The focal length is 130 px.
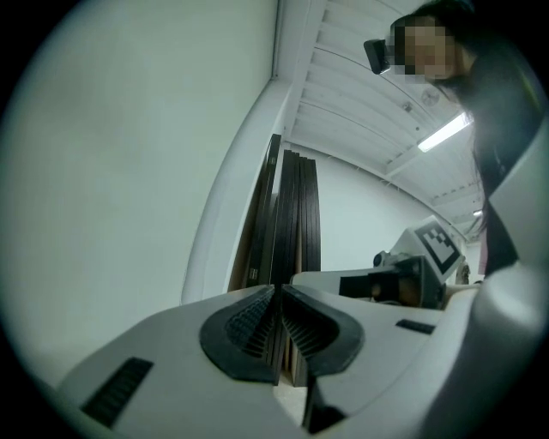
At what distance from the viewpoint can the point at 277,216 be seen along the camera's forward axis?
2.648 feet

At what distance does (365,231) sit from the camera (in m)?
1.886

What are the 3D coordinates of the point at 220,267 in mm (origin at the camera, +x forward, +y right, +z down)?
(562, -258, 226)

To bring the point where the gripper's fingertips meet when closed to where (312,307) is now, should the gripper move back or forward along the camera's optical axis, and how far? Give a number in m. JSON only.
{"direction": "back", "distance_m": 0.043}

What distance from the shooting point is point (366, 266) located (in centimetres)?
176.8

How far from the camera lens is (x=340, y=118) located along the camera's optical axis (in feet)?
4.648

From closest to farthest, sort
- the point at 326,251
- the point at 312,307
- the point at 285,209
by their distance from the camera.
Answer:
the point at 312,307 < the point at 285,209 < the point at 326,251

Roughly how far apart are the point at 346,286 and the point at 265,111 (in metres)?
1.076

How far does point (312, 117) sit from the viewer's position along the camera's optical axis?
1.545 meters

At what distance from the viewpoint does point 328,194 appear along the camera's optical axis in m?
1.898

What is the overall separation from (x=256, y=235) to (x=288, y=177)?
0.466 metres

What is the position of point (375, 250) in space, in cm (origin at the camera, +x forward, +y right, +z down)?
(185.9, 169.5, 52.5)

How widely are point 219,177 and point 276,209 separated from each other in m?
0.386

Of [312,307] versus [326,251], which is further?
[326,251]

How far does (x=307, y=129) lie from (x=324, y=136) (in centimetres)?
30.2

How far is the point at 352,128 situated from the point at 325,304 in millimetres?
2276

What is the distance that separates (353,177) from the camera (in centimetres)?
205.9

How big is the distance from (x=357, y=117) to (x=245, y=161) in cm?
177.6

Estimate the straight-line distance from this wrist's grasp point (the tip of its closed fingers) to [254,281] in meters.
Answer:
0.594

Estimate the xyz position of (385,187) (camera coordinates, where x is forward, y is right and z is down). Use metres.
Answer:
(2.146, 2.252, -0.674)

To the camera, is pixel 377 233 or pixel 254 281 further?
pixel 377 233

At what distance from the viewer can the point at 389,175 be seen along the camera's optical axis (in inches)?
73.96

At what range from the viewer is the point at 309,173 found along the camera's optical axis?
2.974 ft

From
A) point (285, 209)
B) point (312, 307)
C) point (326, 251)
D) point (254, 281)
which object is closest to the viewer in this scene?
point (312, 307)

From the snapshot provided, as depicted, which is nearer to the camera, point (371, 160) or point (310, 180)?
point (310, 180)

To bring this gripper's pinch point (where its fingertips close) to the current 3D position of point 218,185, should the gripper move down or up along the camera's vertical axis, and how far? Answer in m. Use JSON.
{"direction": "up", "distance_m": 0.234}

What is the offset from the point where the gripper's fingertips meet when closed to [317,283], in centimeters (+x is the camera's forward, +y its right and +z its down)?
(0.7, 3.3, 0.9)
